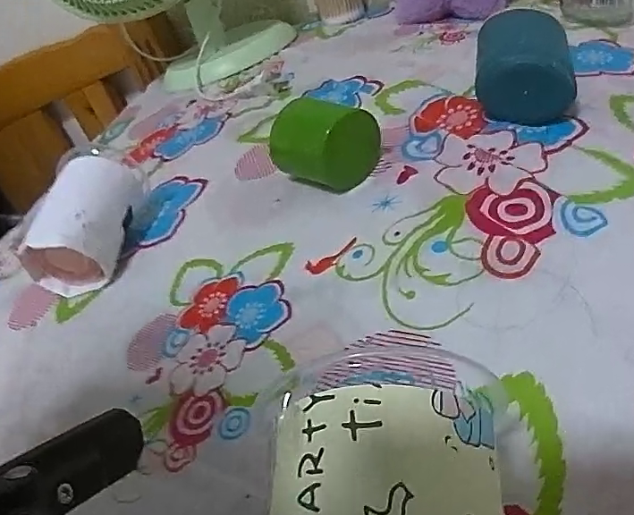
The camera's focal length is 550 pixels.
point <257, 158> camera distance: 16.1 inches.
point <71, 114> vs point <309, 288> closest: Point <309, 288>.
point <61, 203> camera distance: 13.1 inches.
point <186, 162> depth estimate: 17.9 inches.
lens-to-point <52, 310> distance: 14.1 inches.
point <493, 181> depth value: 11.7 inches.
